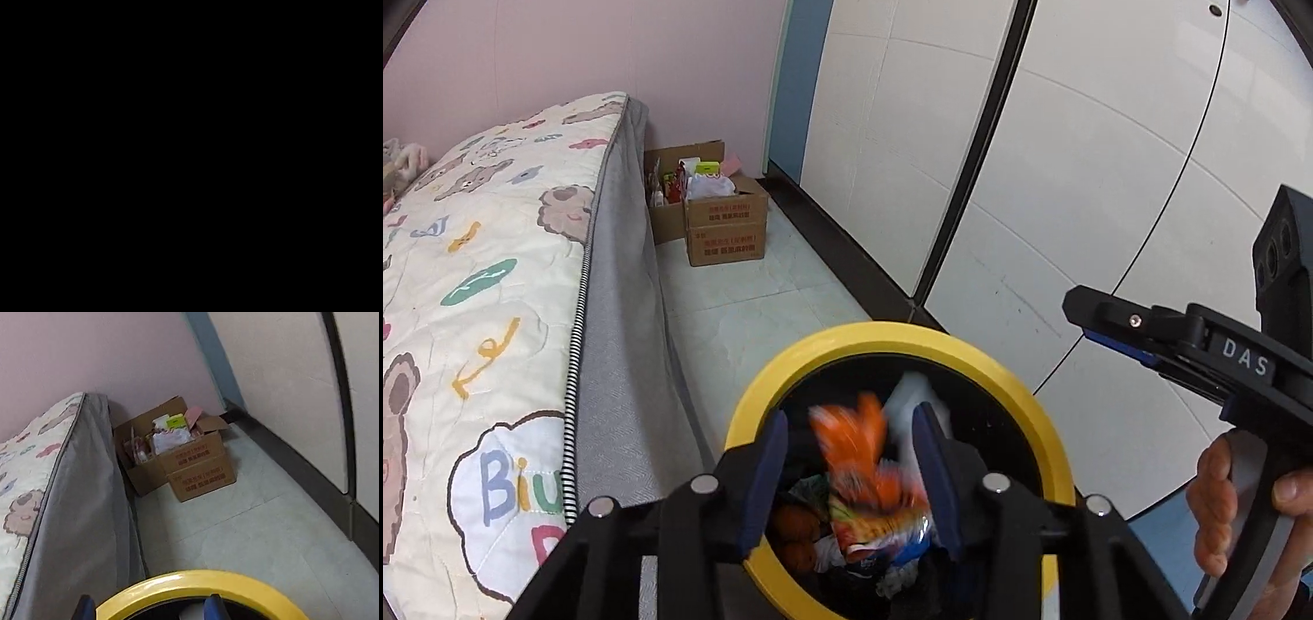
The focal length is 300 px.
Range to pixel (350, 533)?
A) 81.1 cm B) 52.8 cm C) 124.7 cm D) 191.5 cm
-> A) 81.1 cm
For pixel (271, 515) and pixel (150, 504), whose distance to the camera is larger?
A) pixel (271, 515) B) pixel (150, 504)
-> B) pixel (150, 504)
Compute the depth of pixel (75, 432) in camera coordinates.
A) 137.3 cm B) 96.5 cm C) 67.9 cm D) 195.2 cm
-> B) 96.5 cm
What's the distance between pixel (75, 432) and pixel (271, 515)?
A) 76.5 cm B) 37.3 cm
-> A) 76.5 cm
